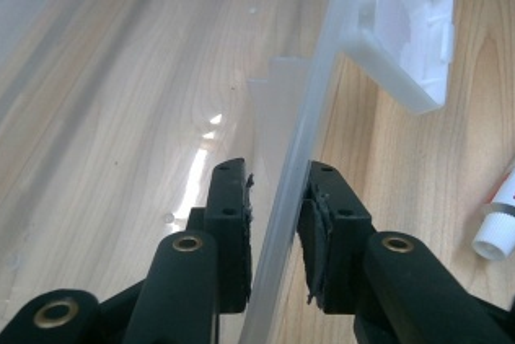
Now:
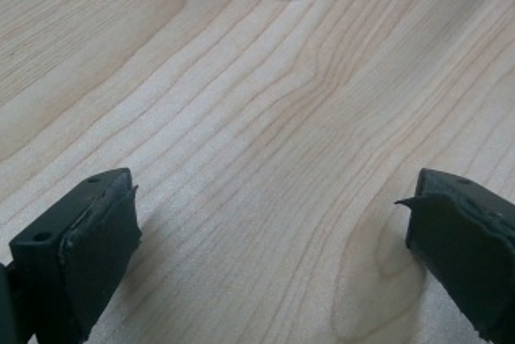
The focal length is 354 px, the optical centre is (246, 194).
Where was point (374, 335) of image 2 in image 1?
out of view
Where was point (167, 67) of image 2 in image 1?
out of view
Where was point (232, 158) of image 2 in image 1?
out of view
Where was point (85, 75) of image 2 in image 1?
out of view
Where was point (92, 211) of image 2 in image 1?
on the gripper
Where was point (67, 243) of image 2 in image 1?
on the gripper
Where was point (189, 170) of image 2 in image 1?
out of view
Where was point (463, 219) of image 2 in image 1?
on the gripper
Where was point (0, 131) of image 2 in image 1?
out of view
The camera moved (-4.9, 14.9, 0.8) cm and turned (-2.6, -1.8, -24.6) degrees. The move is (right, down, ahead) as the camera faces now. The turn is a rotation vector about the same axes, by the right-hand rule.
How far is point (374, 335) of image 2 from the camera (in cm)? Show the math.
Same point in image 1: out of view, so can't triangulate
Estimated depth ≈ 9.1 cm
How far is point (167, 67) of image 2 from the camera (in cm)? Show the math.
Same point in image 1: out of view, so can't triangulate
Estimated depth ≈ 12.8 cm
